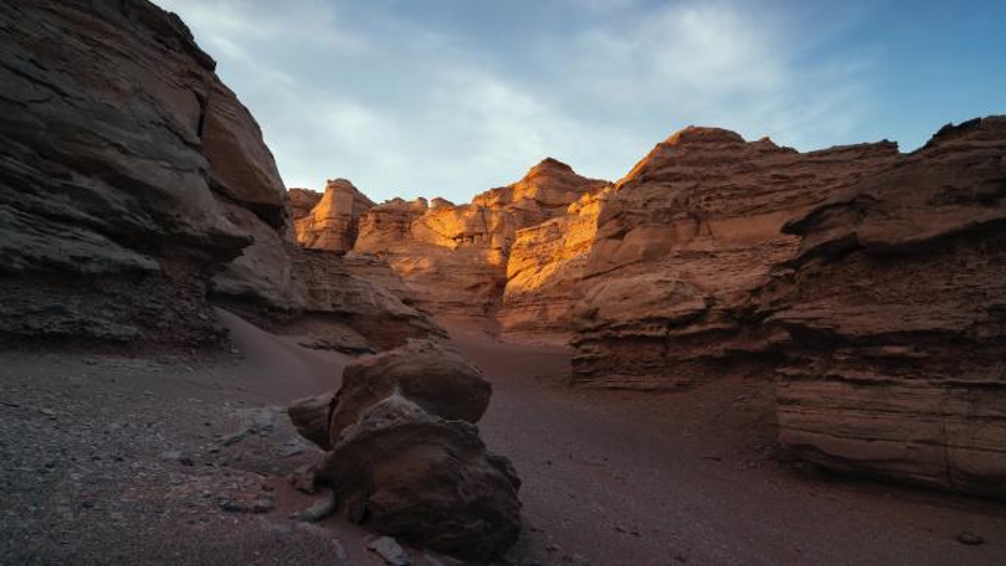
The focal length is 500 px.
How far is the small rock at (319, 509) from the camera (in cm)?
374.4
